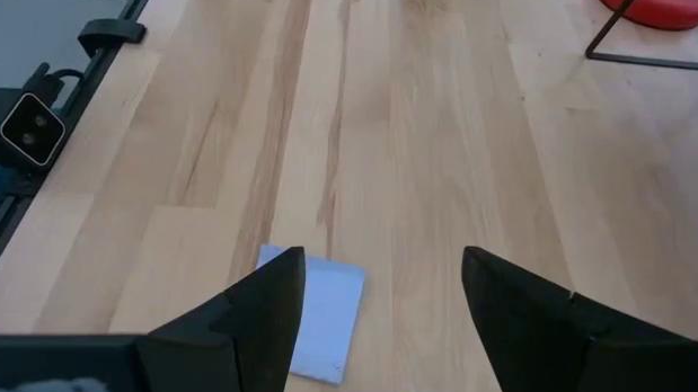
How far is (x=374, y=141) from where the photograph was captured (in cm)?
33.6

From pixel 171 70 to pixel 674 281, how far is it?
482 mm

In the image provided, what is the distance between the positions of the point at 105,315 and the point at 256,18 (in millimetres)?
335

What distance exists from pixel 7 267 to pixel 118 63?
21.2cm

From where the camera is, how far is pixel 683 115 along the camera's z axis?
1.275 ft

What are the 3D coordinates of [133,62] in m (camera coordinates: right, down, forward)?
(-0.215, -0.134, 0.361)

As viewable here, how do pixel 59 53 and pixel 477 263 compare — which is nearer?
pixel 477 263

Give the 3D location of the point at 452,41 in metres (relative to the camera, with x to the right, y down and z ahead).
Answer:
(0.120, -0.179, 0.421)

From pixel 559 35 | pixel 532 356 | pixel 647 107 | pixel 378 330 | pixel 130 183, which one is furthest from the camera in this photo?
pixel 559 35

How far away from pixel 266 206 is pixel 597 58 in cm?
41.7

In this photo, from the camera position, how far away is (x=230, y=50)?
382 mm

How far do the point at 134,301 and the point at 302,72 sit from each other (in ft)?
0.839

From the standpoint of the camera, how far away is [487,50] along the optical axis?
418 mm

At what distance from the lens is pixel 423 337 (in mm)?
252

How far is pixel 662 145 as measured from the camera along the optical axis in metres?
0.364

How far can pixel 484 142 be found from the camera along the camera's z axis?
34.6 cm

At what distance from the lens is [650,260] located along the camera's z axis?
0.297 metres

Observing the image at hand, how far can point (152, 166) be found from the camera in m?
0.302

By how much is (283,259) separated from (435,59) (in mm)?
367

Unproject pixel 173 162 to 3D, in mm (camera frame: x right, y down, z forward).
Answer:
(-148, -28, 305)

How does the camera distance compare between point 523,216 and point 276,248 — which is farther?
point 523,216

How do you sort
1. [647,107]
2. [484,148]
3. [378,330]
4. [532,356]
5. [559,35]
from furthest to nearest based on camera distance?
1. [559,35]
2. [647,107]
3. [484,148]
4. [378,330]
5. [532,356]

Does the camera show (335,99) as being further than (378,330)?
Yes
